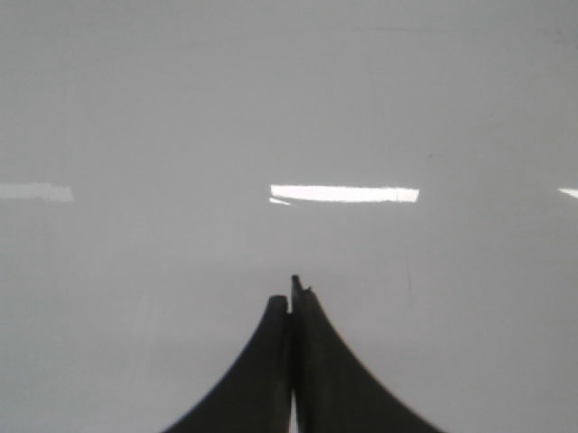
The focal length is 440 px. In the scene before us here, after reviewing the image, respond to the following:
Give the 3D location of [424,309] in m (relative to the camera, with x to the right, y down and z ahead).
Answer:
(0.106, 0.079, 0.340)

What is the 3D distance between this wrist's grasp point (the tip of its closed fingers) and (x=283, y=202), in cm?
23.7

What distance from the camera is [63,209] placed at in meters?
0.36

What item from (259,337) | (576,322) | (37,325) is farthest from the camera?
(37,325)

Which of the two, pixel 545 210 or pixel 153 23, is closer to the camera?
pixel 545 210

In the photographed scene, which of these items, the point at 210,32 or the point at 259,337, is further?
the point at 210,32

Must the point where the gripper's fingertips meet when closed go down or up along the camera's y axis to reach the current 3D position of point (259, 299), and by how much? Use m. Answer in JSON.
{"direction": "down", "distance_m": 0.041}

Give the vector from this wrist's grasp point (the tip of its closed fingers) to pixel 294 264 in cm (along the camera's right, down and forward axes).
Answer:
(0.4, 1.4, 23.2)

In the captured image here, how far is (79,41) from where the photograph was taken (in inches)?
14.44

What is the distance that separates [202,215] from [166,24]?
0.16 m

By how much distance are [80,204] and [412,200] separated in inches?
10.39

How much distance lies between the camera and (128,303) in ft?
1.17

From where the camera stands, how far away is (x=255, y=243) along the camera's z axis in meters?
0.35

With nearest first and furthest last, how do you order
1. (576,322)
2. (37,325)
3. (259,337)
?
1. (259,337)
2. (576,322)
3. (37,325)

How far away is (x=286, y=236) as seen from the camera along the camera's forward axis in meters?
0.35

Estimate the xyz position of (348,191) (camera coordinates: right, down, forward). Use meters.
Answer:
(0.049, -0.011, 0.348)

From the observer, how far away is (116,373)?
1.165 ft

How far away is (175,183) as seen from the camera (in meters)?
0.36

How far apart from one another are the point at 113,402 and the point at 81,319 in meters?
0.07

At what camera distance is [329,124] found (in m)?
0.35

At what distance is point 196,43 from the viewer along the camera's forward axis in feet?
1.19

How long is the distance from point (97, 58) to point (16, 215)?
14.3 centimetres

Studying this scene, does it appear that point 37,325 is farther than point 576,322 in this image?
Yes

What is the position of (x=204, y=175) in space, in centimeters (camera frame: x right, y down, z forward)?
(-6.5, -2.5, 35.7)

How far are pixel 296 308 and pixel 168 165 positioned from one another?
275 millimetres

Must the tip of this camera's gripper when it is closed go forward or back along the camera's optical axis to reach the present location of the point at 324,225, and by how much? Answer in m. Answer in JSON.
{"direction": "forward", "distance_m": 0.232}

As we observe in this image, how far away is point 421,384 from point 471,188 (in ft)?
0.51
